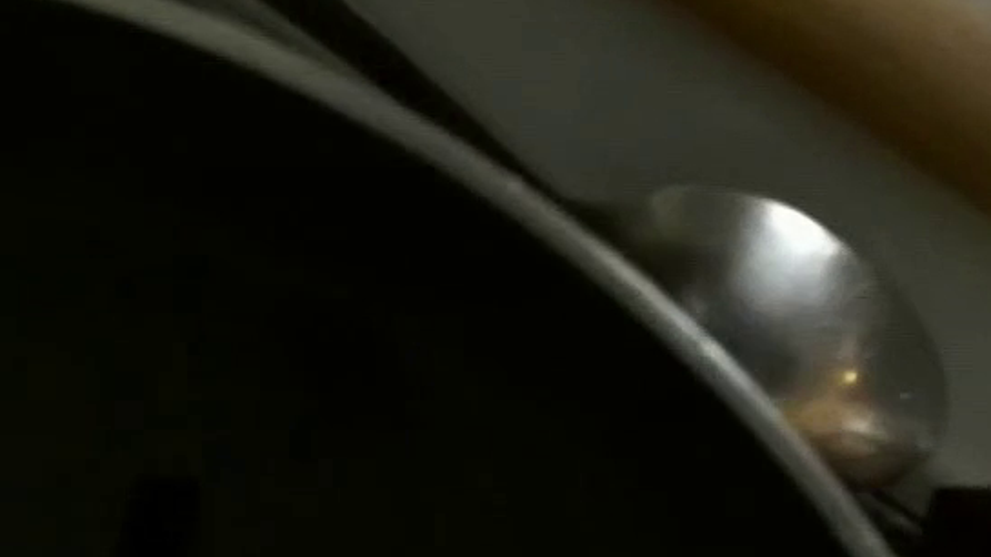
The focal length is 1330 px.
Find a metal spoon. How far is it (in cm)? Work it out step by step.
Pixel: (777, 288)
Opposite edges: (674, 185), (934, 450)
Apparent size = sqrt((934 - 674)^2 + (450 - 185)^2) = 371 px
Physical size: about 5.3 cm
Distance = focal length * physical size / apparent size = 1330 * 5.3 / 371 = 19.0 cm
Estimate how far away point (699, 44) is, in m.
0.178
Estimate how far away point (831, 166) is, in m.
0.179
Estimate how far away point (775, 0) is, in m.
0.167
